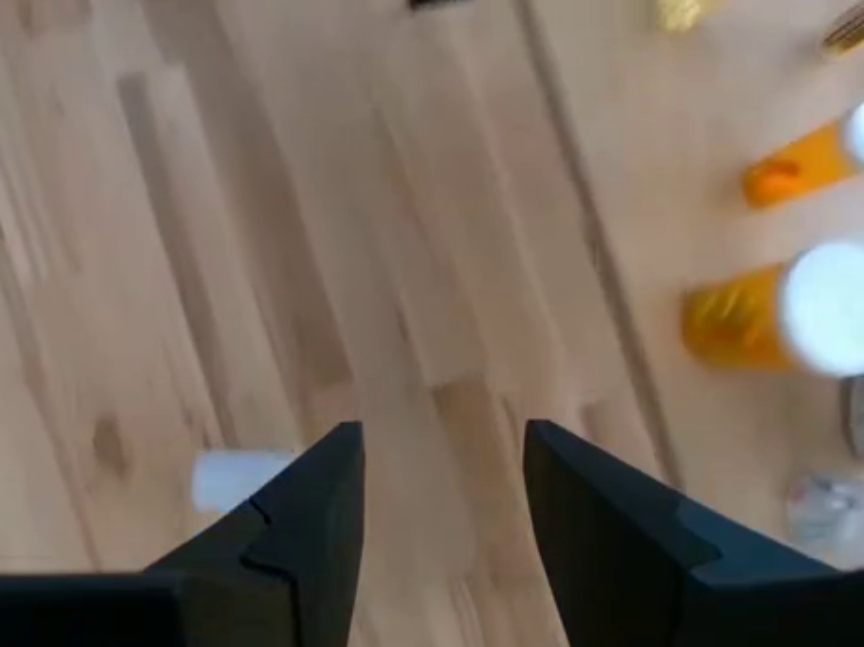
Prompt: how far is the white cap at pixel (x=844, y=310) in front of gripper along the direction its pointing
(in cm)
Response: 9.6

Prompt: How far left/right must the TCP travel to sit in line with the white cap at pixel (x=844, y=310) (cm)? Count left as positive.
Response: -13.8

